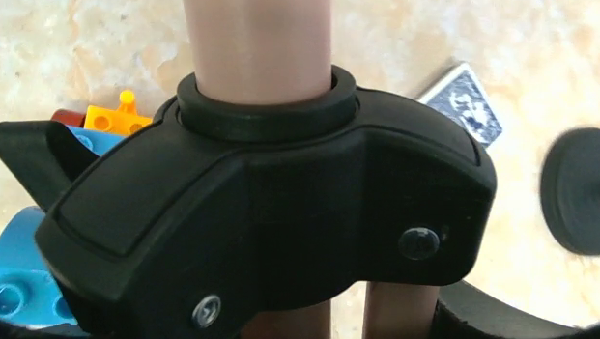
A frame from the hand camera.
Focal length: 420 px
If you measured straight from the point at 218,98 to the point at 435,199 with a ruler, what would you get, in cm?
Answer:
about 3.7 centimetres
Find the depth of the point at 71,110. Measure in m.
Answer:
about 0.231 metres
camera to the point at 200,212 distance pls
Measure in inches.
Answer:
about 2.2 inches
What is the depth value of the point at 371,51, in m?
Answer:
about 0.289 metres
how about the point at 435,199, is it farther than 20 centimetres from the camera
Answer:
no
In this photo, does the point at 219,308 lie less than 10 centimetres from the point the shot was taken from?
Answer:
yes
